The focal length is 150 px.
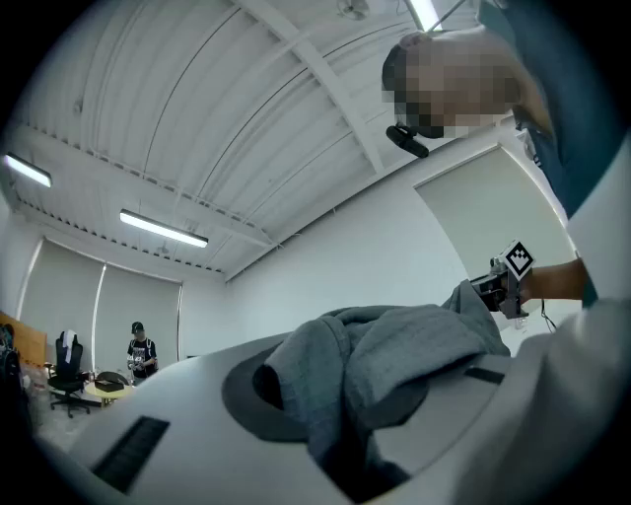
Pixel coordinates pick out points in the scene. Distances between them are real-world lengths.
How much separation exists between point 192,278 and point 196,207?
2002mm

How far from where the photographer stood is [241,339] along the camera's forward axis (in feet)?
8.02

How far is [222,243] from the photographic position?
2299mm

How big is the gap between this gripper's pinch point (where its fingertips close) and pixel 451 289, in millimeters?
1411

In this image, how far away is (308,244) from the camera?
2.04 meters

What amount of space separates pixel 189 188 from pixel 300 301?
1915mm

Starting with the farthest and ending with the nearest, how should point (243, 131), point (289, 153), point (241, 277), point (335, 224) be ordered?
point (241, 277), point (335, 224), point (289, 153), point (243, 131)

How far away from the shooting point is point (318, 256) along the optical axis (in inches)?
73.63

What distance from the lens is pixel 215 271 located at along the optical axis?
3.10m

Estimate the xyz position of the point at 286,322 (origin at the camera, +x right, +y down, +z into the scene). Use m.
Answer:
(-0.410, 0.950, 1.915)

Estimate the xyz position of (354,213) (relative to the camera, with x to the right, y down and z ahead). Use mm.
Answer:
(459, -475, 1728)

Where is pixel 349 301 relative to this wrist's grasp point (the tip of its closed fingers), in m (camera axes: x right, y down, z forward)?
(0.338, 0.451, 1.378)

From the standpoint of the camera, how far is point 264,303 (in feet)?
7.46

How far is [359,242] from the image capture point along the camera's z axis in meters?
1.60

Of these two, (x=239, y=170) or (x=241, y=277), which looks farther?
(x=241, y=277)

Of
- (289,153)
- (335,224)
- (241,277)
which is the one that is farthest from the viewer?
(241,277)

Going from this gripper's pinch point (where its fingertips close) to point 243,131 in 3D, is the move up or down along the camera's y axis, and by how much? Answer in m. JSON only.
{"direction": "up", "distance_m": 1.113}

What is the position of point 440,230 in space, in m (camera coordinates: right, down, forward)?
(1.136, -0.208, 1.128)

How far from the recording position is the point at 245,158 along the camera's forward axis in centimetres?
123.7

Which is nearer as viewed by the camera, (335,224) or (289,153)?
(289,153)

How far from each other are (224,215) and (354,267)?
1776mm

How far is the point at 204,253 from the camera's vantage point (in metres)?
2.45

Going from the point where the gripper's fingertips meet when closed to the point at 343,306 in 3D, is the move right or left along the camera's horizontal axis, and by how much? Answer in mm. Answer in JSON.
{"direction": "right", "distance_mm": 281}

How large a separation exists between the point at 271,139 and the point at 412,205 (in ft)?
4.97

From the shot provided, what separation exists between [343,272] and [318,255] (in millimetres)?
413

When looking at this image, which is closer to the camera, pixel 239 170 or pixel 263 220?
pixel 239 170

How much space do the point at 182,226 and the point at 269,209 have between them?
1.36 metres
